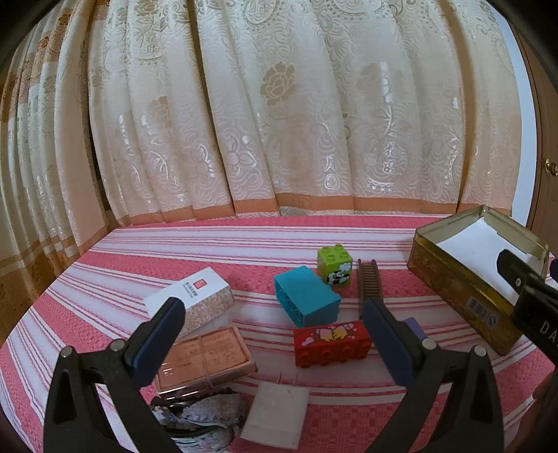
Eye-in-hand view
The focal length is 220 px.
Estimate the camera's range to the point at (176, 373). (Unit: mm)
114 millimetres
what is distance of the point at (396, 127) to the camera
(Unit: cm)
30.0 centimetres
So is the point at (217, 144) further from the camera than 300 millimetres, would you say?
yes
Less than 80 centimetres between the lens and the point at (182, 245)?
yes
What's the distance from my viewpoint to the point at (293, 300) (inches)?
7.3 inches
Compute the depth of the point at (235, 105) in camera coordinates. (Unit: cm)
31.2 centimetres
